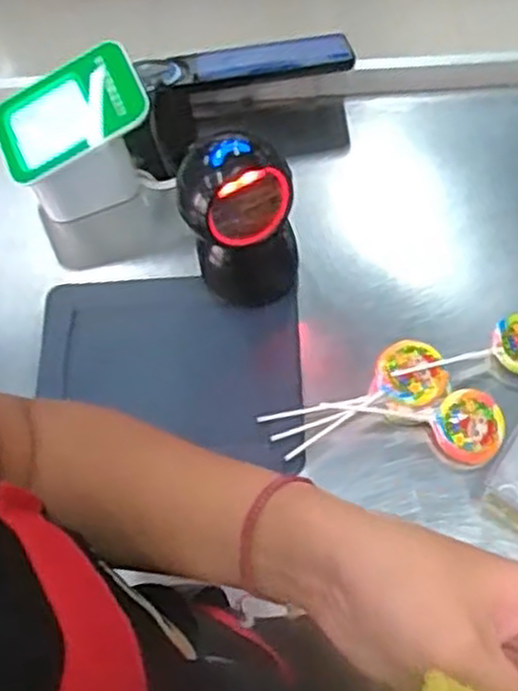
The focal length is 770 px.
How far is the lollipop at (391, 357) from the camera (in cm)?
65.7
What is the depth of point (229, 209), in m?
0.624
